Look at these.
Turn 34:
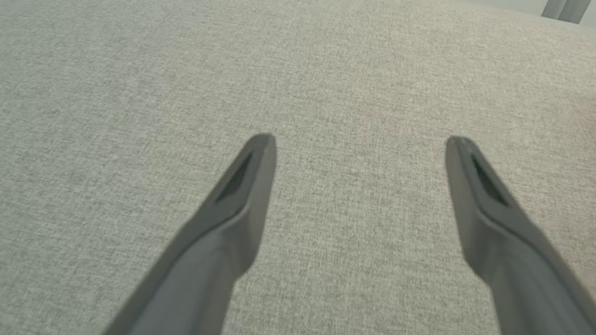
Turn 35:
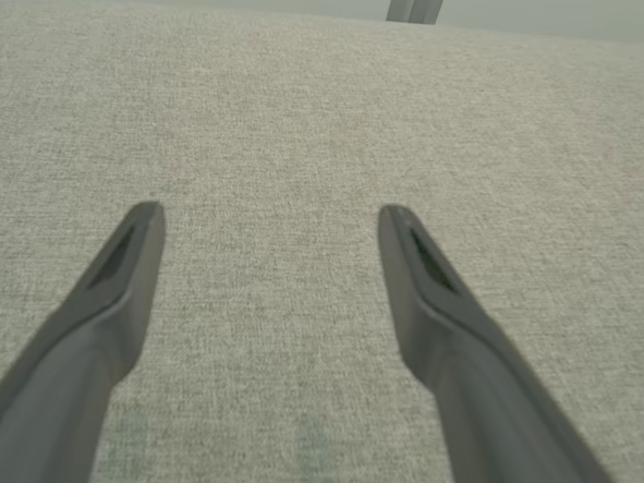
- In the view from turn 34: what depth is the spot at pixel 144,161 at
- about 0.222 metres
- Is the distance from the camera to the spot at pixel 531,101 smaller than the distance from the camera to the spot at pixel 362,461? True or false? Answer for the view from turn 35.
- false
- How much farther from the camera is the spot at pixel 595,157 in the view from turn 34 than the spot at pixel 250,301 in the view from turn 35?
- 0.062 metres
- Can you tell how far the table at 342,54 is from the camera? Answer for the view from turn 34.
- about 0.295 metres
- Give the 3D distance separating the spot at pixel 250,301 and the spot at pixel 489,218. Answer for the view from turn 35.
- about 0.106 metres
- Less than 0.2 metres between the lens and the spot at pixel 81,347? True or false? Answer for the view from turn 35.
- true
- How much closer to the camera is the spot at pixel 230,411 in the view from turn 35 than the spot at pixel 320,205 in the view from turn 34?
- 0.059 metres
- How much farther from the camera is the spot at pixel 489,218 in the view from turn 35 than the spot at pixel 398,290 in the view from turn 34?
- 0.040 metres
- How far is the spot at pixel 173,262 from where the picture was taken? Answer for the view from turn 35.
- about 0.176 metres
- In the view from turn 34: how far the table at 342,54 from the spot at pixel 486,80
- about 0.105 metres
